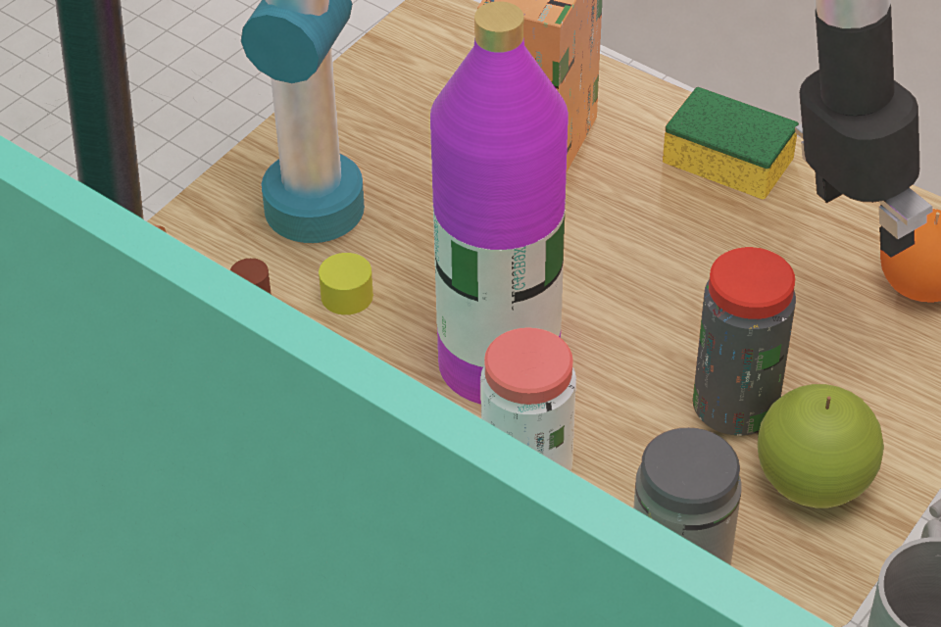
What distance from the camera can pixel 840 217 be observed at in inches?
60.06

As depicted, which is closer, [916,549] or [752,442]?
[916,549]

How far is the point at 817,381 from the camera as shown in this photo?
1.409m

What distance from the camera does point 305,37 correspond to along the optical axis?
1.366 meters

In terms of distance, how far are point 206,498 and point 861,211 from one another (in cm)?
74.1

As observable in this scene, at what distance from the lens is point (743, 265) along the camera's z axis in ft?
4.273

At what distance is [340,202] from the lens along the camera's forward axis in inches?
58.78

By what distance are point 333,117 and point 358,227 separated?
0.343 ft

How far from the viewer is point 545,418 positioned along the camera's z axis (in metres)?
1.276

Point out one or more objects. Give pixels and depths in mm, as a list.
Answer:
- jar (531, 391): 1259 mm

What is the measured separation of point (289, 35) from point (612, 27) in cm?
149.0

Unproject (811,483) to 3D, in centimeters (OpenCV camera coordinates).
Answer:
(22.2, 11.1, 128.6)

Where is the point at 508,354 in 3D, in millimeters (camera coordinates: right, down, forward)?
(24, 26, 1280)

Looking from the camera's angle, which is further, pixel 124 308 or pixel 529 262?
pixel 529 262

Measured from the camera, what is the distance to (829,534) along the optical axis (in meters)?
1.315

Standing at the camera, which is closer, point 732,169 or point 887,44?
point 887,44

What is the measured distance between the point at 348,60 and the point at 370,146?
11.2cm

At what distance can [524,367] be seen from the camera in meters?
1.272
